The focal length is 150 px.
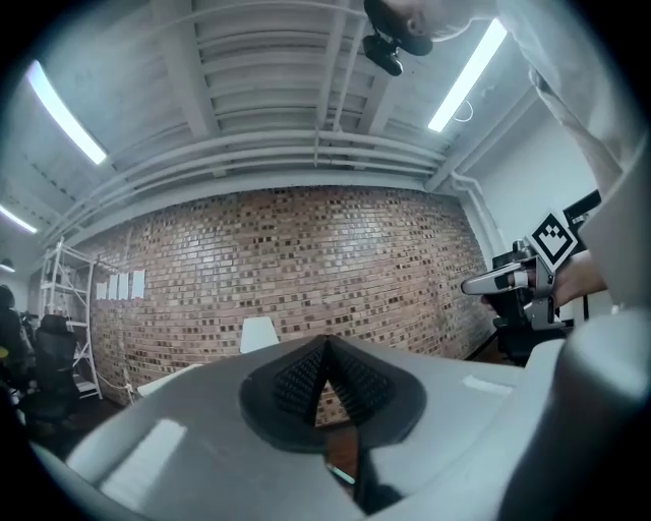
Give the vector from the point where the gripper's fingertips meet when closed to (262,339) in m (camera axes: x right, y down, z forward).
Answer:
(-0.317, 0.349, 0.586)

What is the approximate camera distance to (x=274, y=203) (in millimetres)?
1446

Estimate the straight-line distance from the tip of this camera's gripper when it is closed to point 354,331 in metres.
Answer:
1.239

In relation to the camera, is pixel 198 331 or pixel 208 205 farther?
pixel 208 205

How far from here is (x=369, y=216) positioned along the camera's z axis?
5.203ft

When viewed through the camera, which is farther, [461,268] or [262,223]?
[461,268]

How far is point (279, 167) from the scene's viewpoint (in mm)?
1627

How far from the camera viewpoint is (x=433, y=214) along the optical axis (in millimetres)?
1820

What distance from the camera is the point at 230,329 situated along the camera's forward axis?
1.042 m

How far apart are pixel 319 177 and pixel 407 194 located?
1186 millimetres

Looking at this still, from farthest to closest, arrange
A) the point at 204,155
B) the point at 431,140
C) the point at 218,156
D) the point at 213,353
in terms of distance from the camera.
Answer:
the point at 431,140 → the point at 204,155 → the point at 218,156 → the point at 213,353

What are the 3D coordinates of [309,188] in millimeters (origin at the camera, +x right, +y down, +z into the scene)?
(-157, -770, 1571)

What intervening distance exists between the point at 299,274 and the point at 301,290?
0.452 feet

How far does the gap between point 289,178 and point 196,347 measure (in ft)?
6.075

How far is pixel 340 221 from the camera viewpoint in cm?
150.2

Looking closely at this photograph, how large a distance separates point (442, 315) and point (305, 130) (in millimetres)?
2309

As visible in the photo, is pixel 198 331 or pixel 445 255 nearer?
pixel 198 331

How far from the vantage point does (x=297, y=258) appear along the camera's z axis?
1.310 m

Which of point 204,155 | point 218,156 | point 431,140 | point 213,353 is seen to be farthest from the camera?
point 431,140

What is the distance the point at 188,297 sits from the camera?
1.041m

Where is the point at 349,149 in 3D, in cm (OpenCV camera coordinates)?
(25.4, -111.8, 134.2)

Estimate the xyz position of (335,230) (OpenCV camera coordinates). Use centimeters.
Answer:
(10.5, -28.3, 145.8)

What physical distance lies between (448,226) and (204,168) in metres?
3.084

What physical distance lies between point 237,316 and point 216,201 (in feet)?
3.841

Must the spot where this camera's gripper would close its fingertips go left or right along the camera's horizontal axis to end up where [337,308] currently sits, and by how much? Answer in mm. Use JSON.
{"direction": "right", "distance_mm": 99}

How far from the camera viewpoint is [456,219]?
1.915m

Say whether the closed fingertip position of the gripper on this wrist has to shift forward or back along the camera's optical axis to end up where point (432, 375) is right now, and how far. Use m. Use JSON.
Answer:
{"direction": "back", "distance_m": 0.060}
